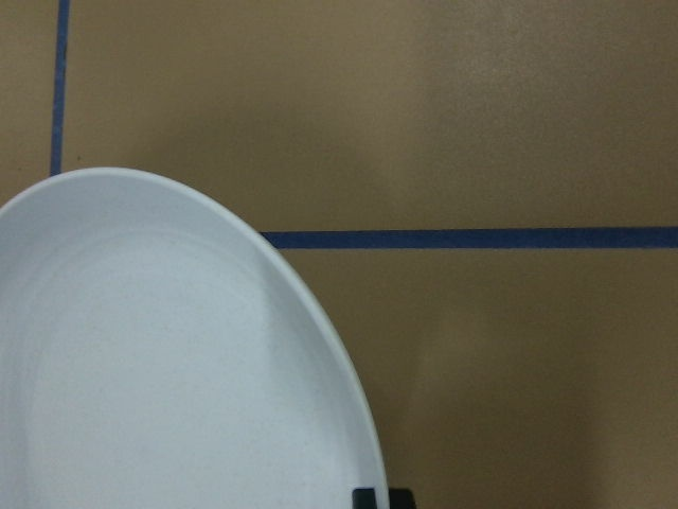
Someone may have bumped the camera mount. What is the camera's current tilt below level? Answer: 73 deg
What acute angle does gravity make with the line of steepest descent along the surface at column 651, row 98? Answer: 90 deg
